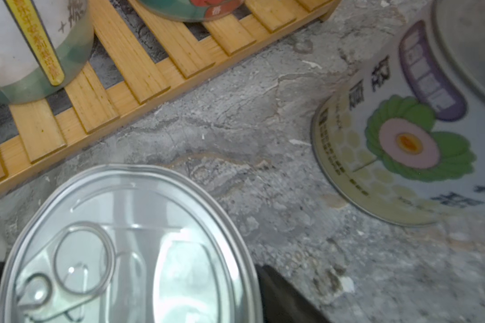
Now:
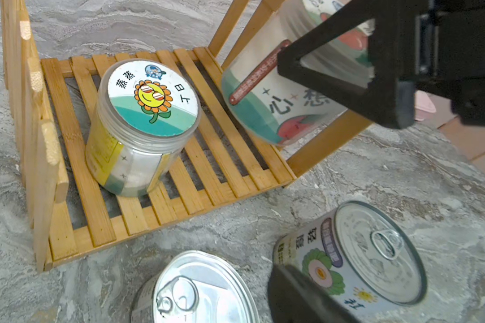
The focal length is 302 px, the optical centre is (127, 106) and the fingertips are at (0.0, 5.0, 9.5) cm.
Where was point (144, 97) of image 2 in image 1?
out of view
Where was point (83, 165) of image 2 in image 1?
out of view
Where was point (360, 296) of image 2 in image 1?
out of view
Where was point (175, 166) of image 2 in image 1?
[111, 32]
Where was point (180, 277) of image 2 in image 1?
[74, 225]
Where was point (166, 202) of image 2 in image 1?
[97, 94]
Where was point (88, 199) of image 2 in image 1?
out of view
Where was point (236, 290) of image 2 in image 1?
[203, 226]
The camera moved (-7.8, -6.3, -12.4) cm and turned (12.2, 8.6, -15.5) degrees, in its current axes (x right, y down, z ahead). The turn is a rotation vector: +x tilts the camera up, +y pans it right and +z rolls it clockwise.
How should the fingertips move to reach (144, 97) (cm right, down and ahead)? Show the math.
Same point in image 1: out of view, so can't triangulate
Depth ≈ 23.2 cm
Right of the camera = (x - centre x) * depth / focal length = (144 - 127) * 23.2 / 302 = 1.3 cm
Down from the camera = (y - centre y) * depth / focal length = (97 - 106) * 23.2 / 302 = -0.7 cm
Offset = (right, down, depth) - fingertips = (1.3, -0.7, 23.2) - (0.0, 5.0, 9.5) = (1.3, -5.7, 13.7) cm
Between the fingers? no
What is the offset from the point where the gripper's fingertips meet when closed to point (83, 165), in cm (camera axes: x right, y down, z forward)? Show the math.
Same point in image 1: out of view, so can't triangulate
Depth ≈ 28.1 cm
Right of the camera ≈ -4.1 cm
Down from the camera ≈ 5.1 cm
Offset = (right, down, depth) - fingertips = (-4.1, 5.1, 28.1) - (0.0, 5.0, 9.5) = (-4.1, 0.1, 18.6) cm
Between the fingers? no
